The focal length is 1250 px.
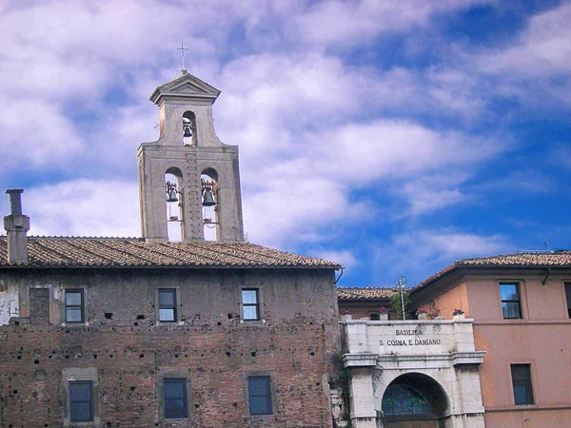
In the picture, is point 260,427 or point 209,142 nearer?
point 260,427

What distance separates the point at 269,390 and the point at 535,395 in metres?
9.87

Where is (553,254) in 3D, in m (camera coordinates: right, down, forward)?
(10.68, 1.61, 49.97)

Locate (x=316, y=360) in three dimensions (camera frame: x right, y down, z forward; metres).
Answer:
(1.08, 5.12, 43.62)

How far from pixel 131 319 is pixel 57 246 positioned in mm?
4364

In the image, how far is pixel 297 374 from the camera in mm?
43250

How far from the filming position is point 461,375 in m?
44.6

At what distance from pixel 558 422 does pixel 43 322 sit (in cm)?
1863

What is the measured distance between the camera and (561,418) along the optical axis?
4519cm

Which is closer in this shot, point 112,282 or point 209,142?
point 112,282

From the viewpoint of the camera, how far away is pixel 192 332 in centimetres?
4253

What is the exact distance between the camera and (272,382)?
141 ft

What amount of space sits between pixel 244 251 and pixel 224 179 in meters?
4.21

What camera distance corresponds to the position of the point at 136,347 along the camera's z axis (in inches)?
1642

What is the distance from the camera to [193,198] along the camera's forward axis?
48594 millimetres

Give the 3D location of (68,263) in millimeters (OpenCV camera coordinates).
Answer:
(-7141, 1641, 41156)

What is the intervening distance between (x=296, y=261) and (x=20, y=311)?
9.86m

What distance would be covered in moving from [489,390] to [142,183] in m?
15.3

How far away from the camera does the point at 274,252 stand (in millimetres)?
46625

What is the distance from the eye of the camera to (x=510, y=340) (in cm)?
4559
